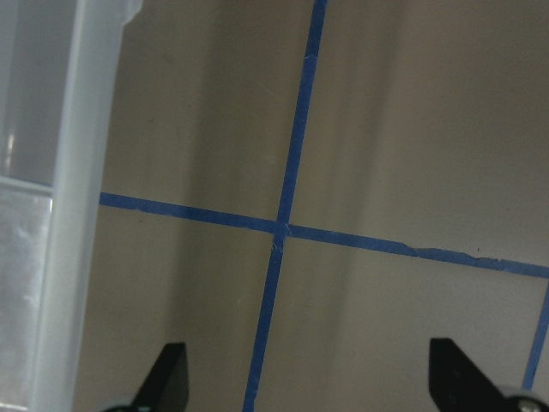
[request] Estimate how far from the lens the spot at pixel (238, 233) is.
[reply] 12.7 in.
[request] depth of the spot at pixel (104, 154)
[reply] Around 12.2 in.
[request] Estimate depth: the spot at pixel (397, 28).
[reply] 12.2 in.
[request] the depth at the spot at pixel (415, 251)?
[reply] Somewhere near 13.0 in.
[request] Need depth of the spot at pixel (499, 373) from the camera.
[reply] Looks like 13.6 in.
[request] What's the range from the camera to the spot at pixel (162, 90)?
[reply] Looks like 12.1 in.
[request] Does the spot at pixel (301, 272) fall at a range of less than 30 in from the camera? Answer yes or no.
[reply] yes
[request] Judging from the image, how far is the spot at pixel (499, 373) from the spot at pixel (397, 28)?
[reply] Approximately 12.0 in.
